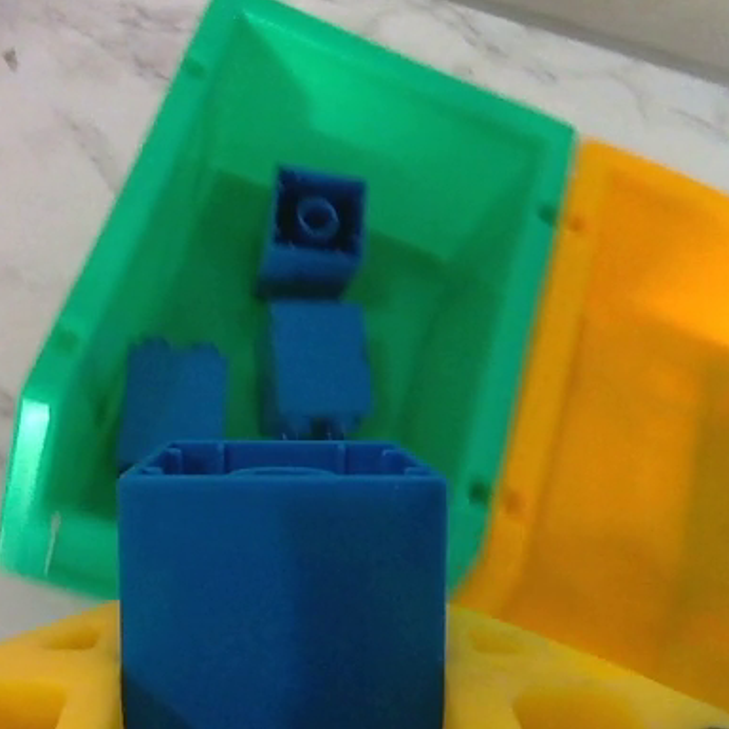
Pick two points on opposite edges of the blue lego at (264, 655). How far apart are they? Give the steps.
Physical span ≈ 2.8 cm
Edge pixels: (122, 655), (443, 655)
Span in the image = 443 - 122 = 321 px
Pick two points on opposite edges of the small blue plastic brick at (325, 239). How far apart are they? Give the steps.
Physical span ≈ 3.1 cm
Edge pixels: (272, 231), (362, 246)
Span in the image = sqrt((362 - 272)^2 + (246 - 231)^2) = 91 px
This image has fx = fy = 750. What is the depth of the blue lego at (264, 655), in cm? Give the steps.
Distance from the camera = focal length * physical span / span in the image = 750 * 2.8 / 321 = 6.5 cm
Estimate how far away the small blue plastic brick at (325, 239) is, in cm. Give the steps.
Distance from the camera = focal length * physical span / span in the image = 750 * 3.1 / 91 = 25.5 cm
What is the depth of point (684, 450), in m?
0.29
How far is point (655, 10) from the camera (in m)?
0.35
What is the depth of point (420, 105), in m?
0.23
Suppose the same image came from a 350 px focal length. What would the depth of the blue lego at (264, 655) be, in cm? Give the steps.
Distance from the camera = focal length * physical span / span in the image = 350 * 2.8 / 321 = 3.1 cm
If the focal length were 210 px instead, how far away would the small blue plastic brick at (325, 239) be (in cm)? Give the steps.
Distance from the camera = focal length * physical span / span in the image = 210 * 3.1 / 91 = 7.2 cm
